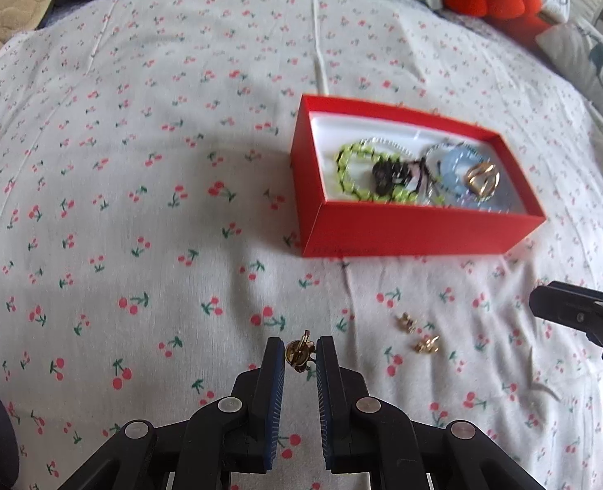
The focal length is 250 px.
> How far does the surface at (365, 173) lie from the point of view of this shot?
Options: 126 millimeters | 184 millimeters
184 millimeters
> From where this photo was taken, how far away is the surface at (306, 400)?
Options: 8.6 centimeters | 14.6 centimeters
14.6 centimeters
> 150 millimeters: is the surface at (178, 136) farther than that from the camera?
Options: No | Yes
Yes
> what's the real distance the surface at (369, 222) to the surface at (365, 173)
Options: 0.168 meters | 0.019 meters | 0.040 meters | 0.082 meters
0.040 meters
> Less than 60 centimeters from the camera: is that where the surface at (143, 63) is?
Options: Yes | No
Yes
